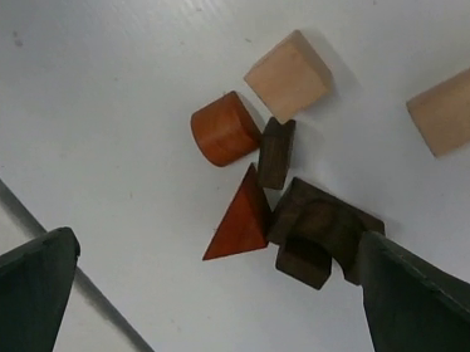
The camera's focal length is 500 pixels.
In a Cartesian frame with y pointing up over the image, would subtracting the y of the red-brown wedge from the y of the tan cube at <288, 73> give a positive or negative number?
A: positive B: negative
A
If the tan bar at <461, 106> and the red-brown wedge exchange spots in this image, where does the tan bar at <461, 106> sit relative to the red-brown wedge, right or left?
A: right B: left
B
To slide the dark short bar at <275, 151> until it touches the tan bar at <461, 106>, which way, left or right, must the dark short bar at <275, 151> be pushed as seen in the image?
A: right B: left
A
